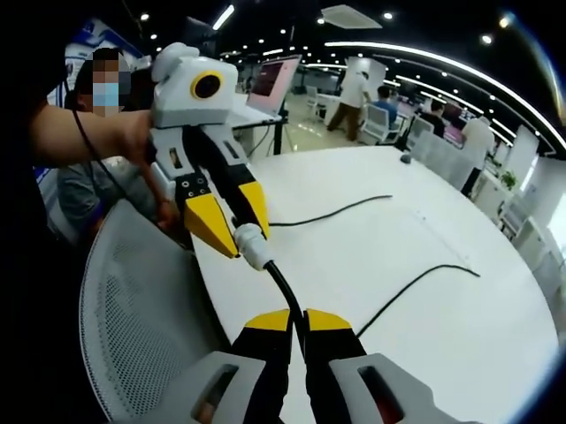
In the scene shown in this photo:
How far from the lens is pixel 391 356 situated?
8.36 inches

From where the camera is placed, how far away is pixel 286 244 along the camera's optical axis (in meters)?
0.377

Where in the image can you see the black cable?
(281, 286)

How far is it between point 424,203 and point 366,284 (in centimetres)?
47.5

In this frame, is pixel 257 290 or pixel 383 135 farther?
pixel 383 135

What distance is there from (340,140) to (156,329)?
3.627 metres

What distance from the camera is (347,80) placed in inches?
107.52

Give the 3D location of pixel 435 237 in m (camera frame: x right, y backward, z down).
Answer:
(0.434, -0.438, 0.053)

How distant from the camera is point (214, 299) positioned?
0.272 meters

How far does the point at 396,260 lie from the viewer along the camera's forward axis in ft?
1.209

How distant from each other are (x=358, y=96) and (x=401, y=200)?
3105 millimetres

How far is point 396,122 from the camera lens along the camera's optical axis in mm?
2646

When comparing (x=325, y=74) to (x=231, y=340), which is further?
(x=325, y=74)

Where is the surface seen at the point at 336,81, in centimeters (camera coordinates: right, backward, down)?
(134.6, -431.8, -408.1)

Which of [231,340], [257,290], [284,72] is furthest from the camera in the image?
[284,72]

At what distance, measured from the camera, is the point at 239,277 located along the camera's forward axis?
30.8cm

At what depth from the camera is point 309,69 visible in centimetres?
442.0

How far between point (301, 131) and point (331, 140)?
0.657m
